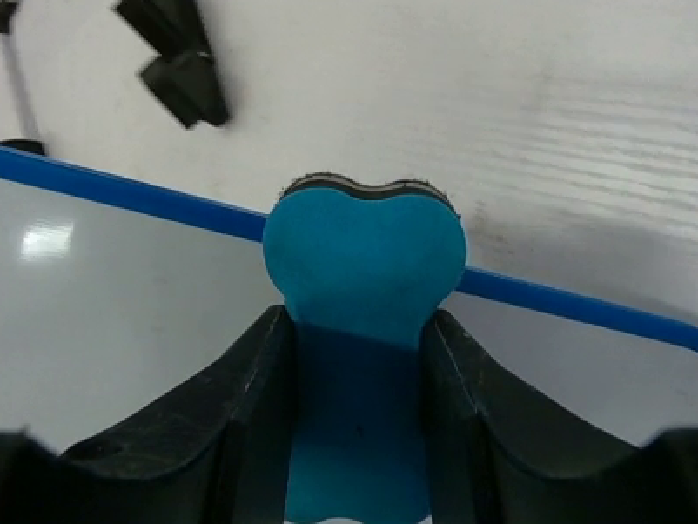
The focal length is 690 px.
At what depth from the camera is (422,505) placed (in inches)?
5.58

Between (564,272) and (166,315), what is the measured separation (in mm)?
118

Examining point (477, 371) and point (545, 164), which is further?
point (545, 164)

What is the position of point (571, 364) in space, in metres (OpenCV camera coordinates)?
(0.062, 0.028, 0.191)

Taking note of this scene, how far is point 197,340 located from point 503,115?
0.121 meters

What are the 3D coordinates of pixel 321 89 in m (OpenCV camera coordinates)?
(-0.011, -0.067, 0.262)

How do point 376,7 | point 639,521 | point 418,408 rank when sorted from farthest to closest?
point 376,7, point 418,408, point 639,521

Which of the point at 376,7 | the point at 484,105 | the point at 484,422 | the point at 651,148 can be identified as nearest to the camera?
the point at 484,422

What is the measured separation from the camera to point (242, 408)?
3.52 inches

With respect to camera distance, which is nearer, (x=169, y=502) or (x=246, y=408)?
(x=169, y=502)

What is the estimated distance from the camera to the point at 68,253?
145 millimetres

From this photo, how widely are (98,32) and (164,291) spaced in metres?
0.261

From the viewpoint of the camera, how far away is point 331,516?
14.3 centimetres

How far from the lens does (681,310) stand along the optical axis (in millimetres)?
185

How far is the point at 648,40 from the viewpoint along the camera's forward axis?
0.614 feet

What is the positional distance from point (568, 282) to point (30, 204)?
0.147 metres

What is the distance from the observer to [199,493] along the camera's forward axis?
2.44 inches

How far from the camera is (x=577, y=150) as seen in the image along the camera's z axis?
0.201 metres

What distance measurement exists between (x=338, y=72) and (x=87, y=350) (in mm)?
148

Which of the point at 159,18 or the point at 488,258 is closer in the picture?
the point at 488,258

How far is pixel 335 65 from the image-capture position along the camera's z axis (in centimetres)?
25.8

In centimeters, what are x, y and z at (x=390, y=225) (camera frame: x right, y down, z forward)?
(0.8, -0.7, 12.4)

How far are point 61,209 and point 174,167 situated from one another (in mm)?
181
